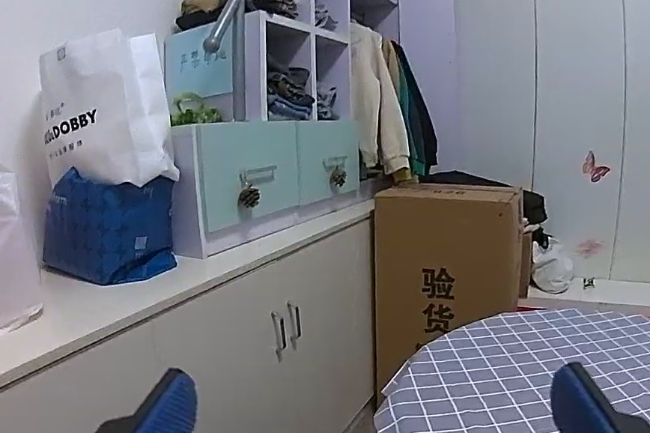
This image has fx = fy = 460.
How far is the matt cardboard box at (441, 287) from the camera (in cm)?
148.1
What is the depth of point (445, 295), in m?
1.42
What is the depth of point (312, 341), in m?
1.21
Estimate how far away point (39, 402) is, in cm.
49.1
